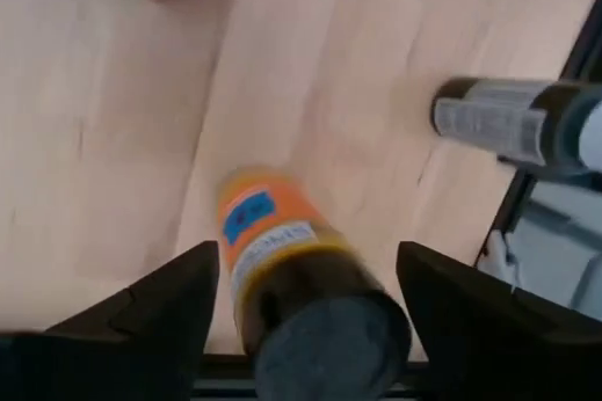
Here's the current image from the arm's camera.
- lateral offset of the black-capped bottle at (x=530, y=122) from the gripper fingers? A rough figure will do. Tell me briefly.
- Just about 4in right.
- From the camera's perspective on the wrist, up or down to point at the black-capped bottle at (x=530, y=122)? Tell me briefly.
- Needs to go up.
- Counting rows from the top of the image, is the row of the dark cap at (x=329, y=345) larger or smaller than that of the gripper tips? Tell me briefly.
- The row number is larger for the dark cap at (x=329, y=345).
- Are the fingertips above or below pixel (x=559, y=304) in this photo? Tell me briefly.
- In the photo, the fingertips are above pixel (x=559, y=304).
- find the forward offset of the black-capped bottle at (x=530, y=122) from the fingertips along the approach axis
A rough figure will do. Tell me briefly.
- Close to 2in.
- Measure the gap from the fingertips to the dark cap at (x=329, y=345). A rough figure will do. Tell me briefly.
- I'd put it at 1in.
